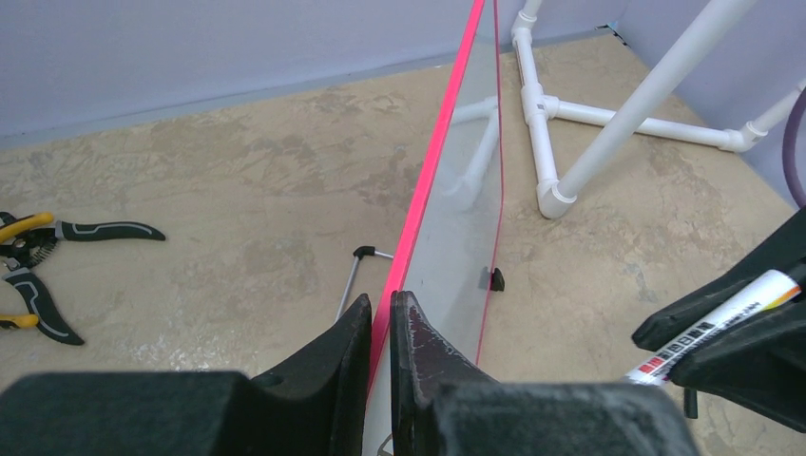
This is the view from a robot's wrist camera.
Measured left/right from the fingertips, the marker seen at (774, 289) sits 13.5 centimeters right.
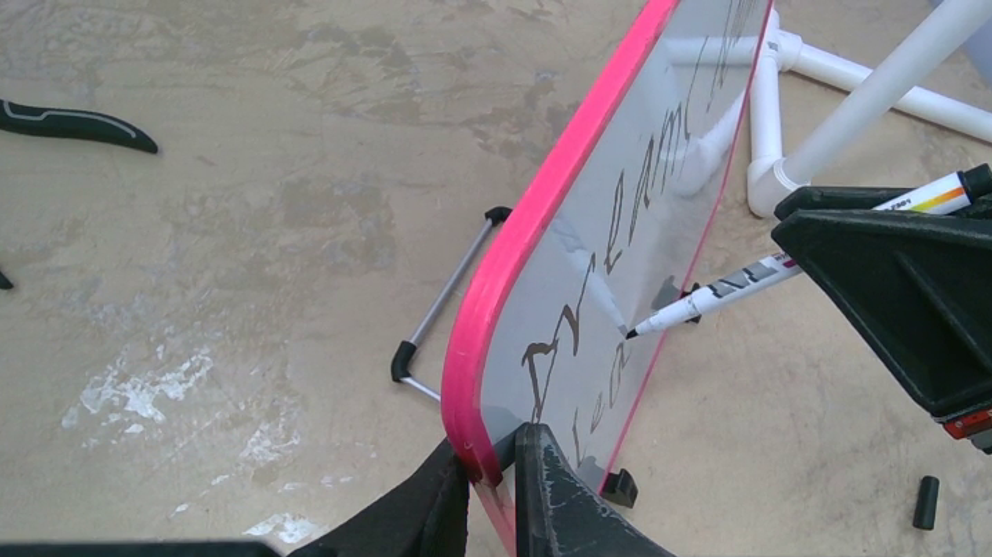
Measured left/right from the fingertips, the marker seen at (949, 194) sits 13.6 centimeters right.
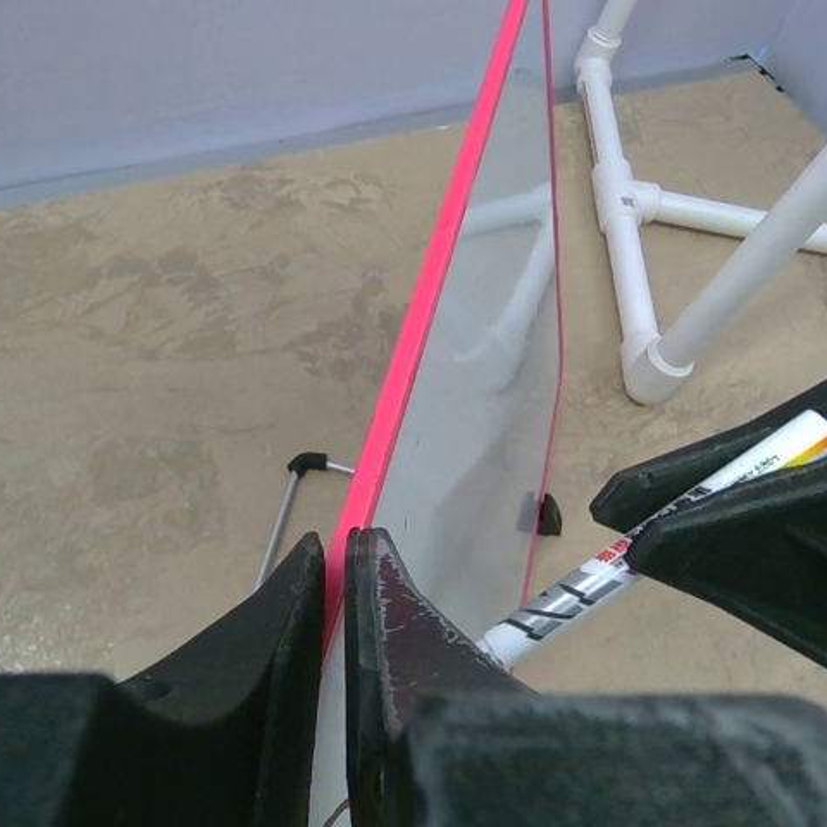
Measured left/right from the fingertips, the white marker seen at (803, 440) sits 10.2 centimeters right.
